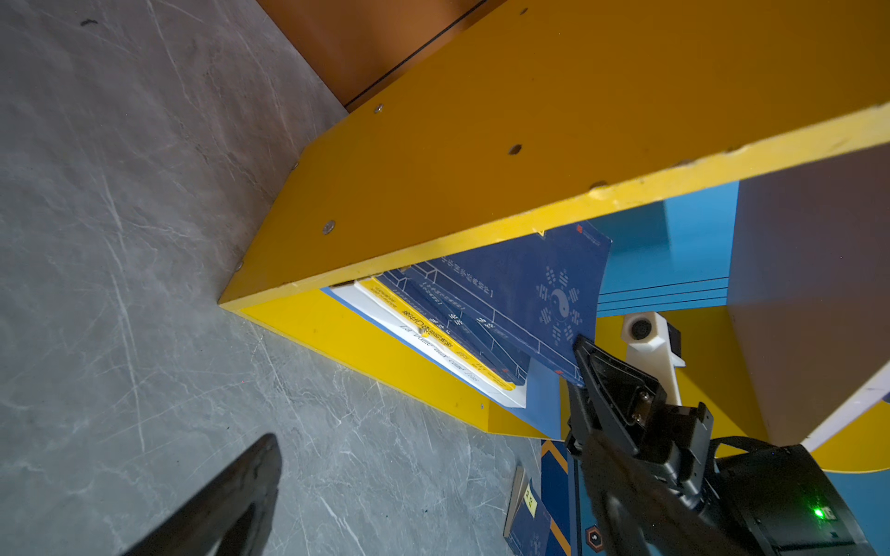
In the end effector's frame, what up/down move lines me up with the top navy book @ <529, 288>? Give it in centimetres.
down 2.4 cm
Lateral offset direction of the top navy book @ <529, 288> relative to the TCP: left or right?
right
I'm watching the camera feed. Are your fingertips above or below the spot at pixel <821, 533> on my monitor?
above
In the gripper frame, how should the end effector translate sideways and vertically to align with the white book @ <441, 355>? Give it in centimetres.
right 1.0 cm; down 9.0 cm
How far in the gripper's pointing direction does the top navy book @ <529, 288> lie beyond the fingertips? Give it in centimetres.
13.7 cm
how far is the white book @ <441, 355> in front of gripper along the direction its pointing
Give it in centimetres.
14.7 cm
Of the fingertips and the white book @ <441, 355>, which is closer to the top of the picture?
the white book @ <441, 355>
